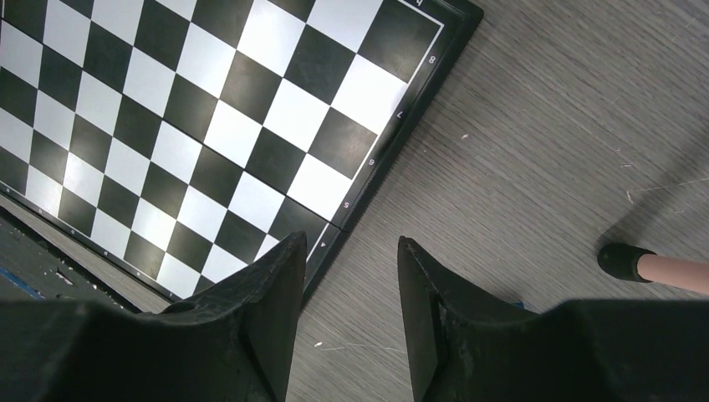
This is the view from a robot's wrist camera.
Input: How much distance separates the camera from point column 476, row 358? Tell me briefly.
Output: Roughly 5.2 cm.
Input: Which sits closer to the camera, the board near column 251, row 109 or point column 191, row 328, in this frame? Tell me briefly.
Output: Point column 191, row 328, I think.
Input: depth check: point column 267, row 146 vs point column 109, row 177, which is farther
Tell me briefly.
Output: It's point column 109, row 177.
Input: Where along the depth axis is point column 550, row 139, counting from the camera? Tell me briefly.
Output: Point column 550, row 139 sits about 19.9 cm away.
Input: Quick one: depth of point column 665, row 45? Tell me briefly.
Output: Roughly 17.3 cm.
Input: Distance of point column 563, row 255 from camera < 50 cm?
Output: Yes
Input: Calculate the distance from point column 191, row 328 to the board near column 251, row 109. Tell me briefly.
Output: About 18.8 cm, straight-line.
